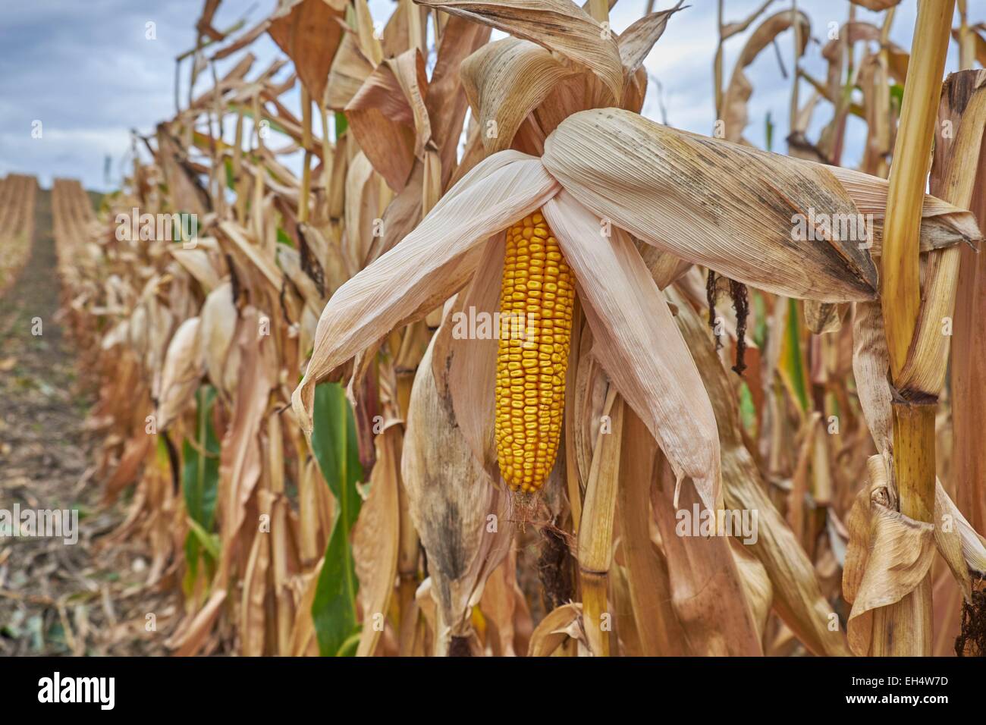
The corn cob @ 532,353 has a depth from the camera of 55.5 centimeters.
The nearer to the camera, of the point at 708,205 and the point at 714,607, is the point at 708,205.
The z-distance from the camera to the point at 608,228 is 56.1 centimeters.
